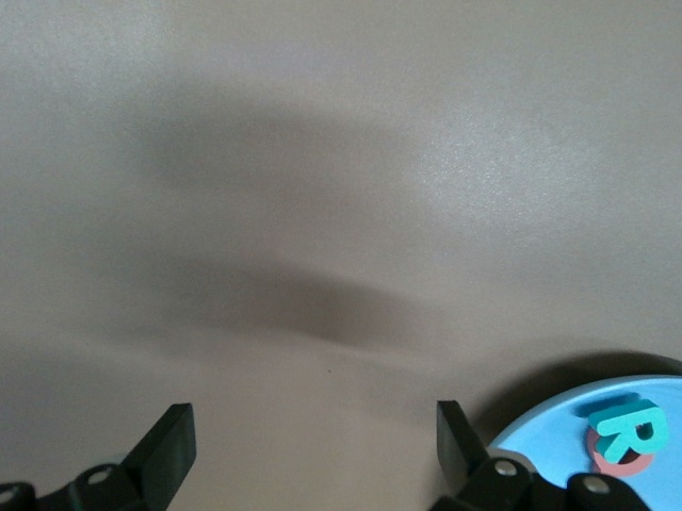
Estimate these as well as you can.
Prompt: Are the gripper fingertips closer than 20 centimetres to the blue plate at pixel column 554, row 447?
Response: yes

